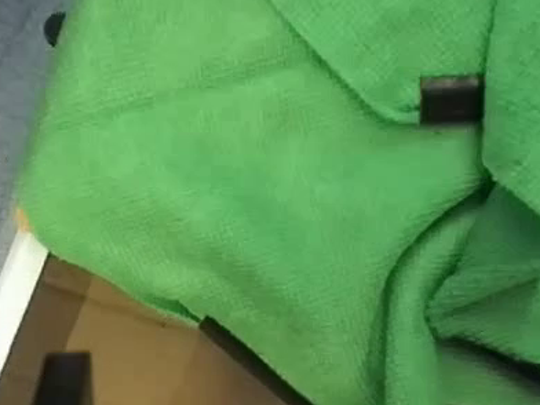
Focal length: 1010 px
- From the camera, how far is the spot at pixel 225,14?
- 31 cm
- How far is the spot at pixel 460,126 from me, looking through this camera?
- 31 cm
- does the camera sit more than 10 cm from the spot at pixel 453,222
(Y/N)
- Y
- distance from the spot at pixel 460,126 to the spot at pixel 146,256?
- 10 cm
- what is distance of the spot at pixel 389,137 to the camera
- 31 cm
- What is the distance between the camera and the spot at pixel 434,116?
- 31 cm
